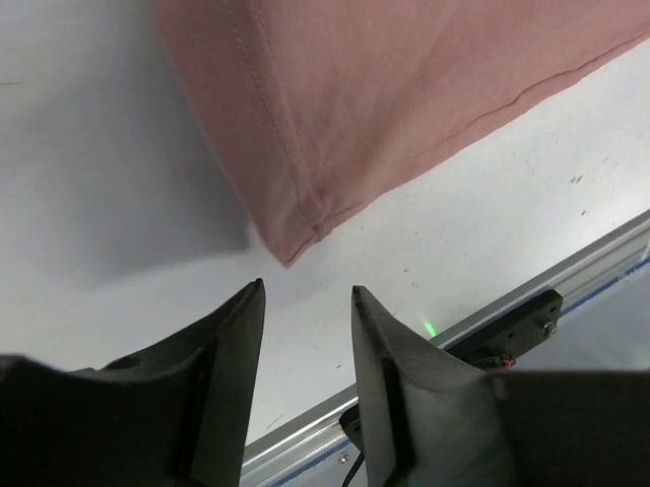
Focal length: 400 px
(1) How long is a straight line from the fingertips to the pink cloth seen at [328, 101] in m? Roughly is fine. Number only.
Solution: 0.07
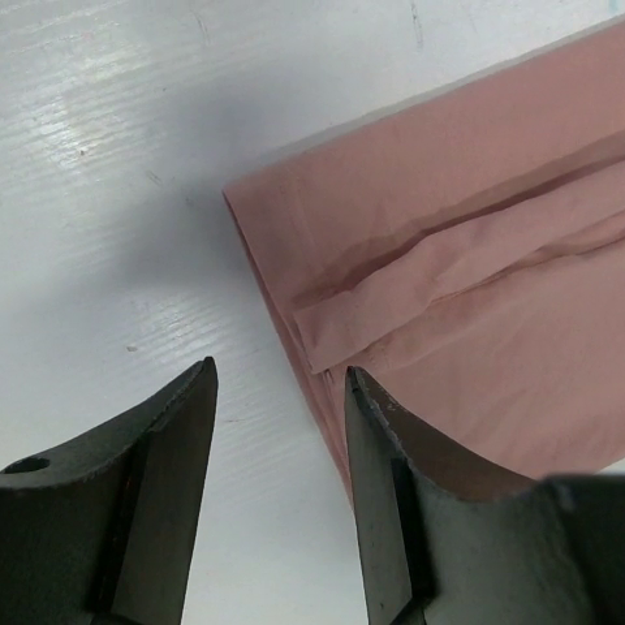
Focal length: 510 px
(2) How long is a straight line from the fingertips to the pink cloth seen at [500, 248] in m? Roughly is fine. Number only.
Solution: 0.13
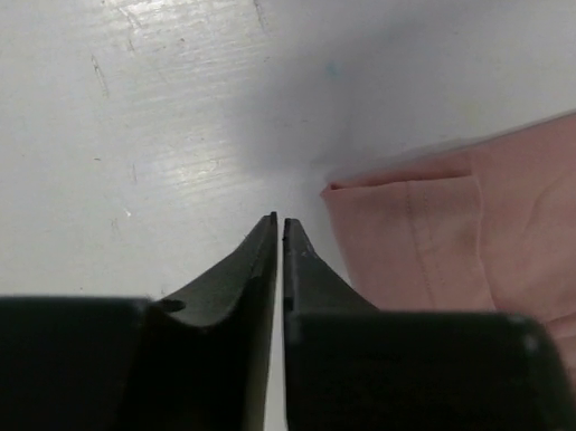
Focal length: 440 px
(3) How long is a straight line from the fingertips to the pink cloth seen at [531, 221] in m? Roughly is fine. Number only.
Solution: 0.12
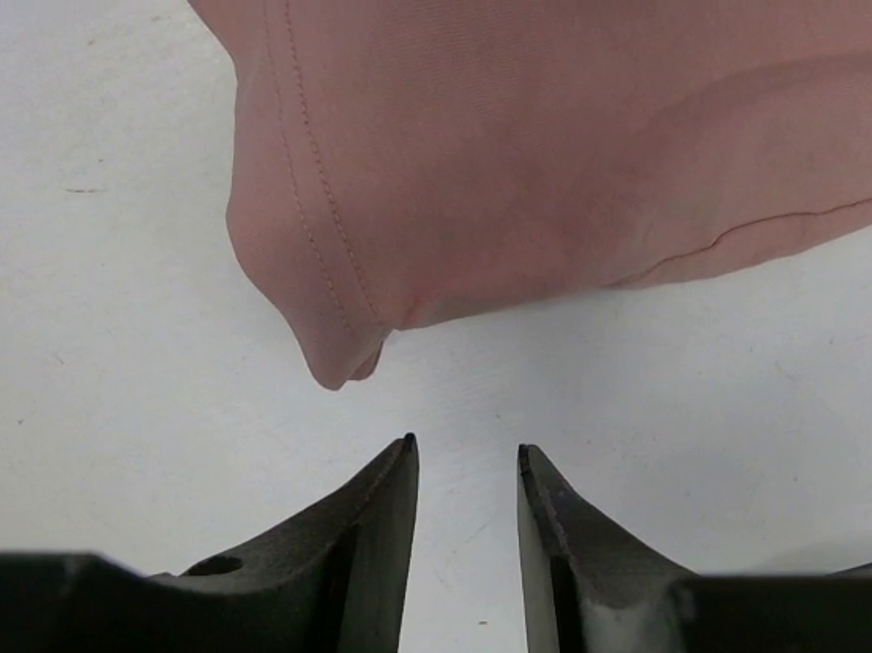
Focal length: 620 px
(4) How long is a straight line from the fingertips to the pink cloth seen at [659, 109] in m? Roughly is fine. Number only.
Solution: 0.10
